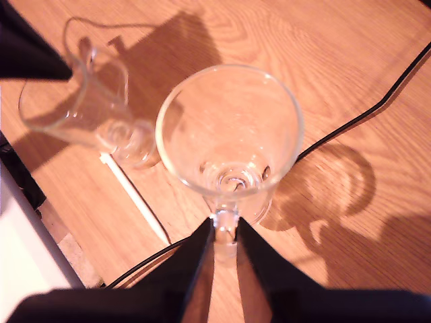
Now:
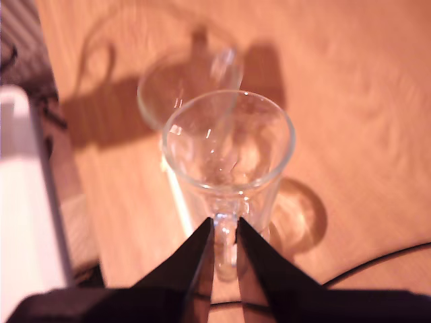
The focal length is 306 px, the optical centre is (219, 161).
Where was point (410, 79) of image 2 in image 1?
[277, 10]
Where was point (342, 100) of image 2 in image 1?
[227, 51]
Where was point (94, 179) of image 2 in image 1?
[55, 190]
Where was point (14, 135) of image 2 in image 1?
out of view
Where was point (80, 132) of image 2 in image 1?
[31, 157]
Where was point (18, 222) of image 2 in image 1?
[12, 244]
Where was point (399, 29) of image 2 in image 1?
out of view
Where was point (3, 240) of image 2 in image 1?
[6, 261]
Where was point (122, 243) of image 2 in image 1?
[93, 230]
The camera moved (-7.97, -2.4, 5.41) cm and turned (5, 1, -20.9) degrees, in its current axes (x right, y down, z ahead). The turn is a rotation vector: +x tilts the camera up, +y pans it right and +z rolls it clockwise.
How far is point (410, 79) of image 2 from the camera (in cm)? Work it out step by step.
In image 1: (277, 10)
Lens distortion: small
With the camera's turn undone = (277, 10) rotated by (-5, -1, 20.9) degrees = (313, 70)
Disparity in x = 313 - 410 = -97 px
Pixels from centre = 313 - 219 = 94 px
Depth = (focal length * move right - pixels from centre * move ahead) / disparity = (306 * (-7.97) - 94 * 5.41) / (-97) = (-2438.82 - 508.54) / (-97) = -2947.36 / (-97) = 30.4 cm
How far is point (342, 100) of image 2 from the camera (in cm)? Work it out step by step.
In image 1: (227, 51)
Lens distortion: small
With the camera's turn undone = (227, 51) rotated by (-5, -1, 20.9) degrees = (255, 89)
Disparity in x = 255 - 342 = -87 px
Pixels from centre = 255 - 219 = 36 px
Depth = (focal length * move right - pixels from centre * move ahead) / disparity = (306 * (-7.97) - 36 * 5.41) / (-87) = (-2438.82 - 194.76) / (-87) = -2633.58 / (-87) = 30.3 cm
